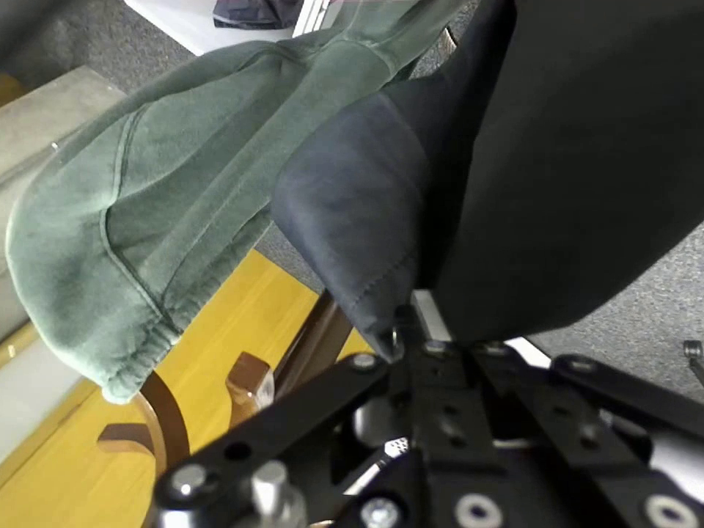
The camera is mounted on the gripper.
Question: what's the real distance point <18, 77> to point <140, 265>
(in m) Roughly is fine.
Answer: 3.1

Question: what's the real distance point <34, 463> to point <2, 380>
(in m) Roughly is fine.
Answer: 0.4

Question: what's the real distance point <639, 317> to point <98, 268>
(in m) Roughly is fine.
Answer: 2.0

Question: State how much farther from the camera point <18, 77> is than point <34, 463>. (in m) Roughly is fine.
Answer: 0.7

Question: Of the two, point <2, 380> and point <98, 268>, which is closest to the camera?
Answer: point <98, 268>

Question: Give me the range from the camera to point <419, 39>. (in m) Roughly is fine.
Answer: 0.5

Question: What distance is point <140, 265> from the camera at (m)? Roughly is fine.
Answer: 0.3

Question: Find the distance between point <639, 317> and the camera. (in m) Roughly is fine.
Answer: 1.9

